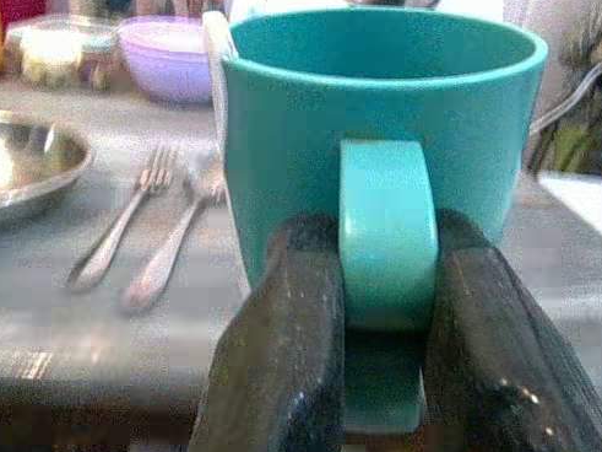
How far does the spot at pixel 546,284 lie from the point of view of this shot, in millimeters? 315
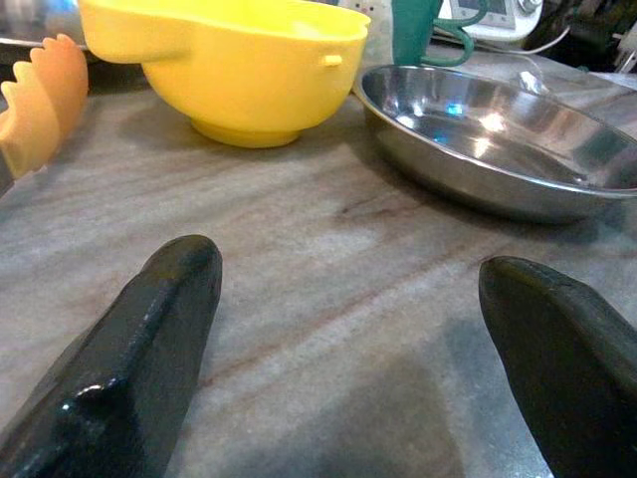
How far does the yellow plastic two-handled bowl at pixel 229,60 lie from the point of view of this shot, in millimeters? 153
